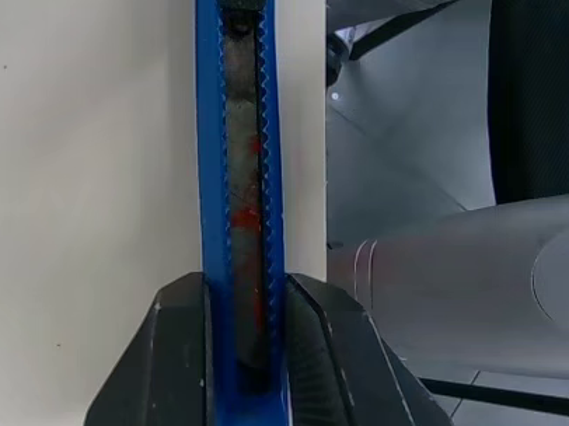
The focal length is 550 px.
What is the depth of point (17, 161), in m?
0.112
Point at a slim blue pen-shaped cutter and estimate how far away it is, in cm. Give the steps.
Location: (237, 187)
Edge pixels: (200, 192), (280, 189)
Apparent span = √((280 - 200)² + (192 - 189)²) = 80 px
Actual span ≈ 1.4 cm
Distance from the camera = focal length · actual span / apparent span = 550 · 1.4 / 80 = 9.6 cm
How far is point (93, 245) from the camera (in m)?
0.111
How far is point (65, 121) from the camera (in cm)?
11.3
